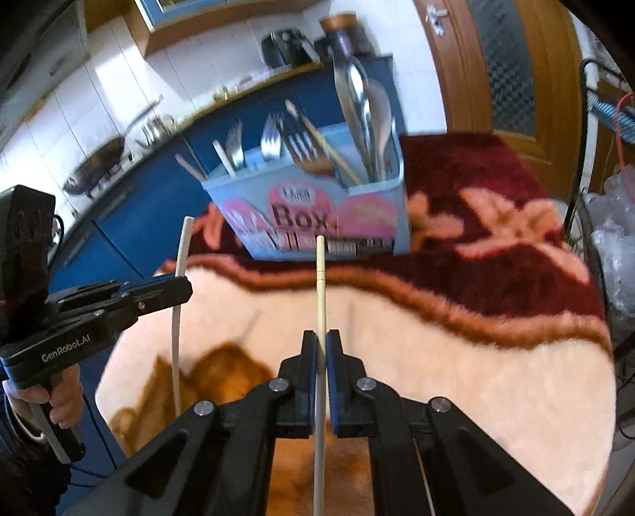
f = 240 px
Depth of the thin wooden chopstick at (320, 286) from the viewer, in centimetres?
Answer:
Maybe 14.4 cm.
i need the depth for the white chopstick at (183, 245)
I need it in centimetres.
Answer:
15.0 cm.
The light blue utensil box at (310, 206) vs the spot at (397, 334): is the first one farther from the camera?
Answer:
Yes
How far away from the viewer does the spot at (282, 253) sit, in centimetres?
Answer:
About 25.5 cm.
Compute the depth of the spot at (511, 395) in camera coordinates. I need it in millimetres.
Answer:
Close to 100 mm.
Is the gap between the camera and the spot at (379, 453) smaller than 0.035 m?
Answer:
No
